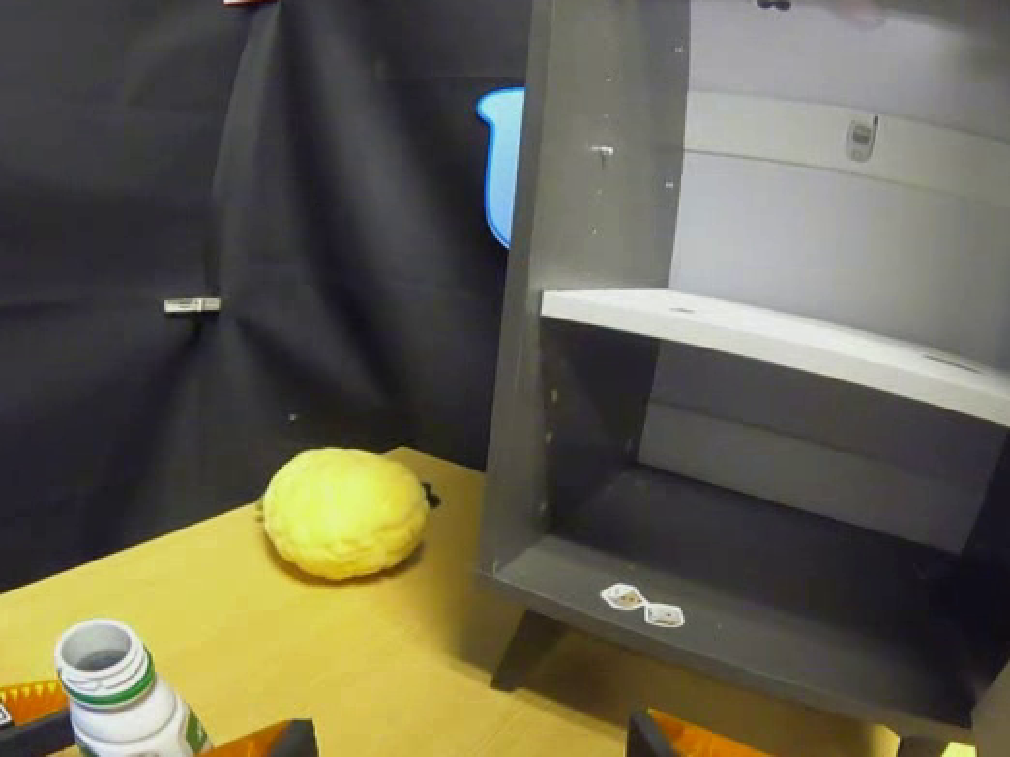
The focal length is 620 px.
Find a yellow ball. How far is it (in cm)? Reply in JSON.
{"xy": [339, 510], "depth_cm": 54.5}
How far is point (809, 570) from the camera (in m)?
0.41
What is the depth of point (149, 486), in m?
0.95
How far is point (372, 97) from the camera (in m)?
0.81
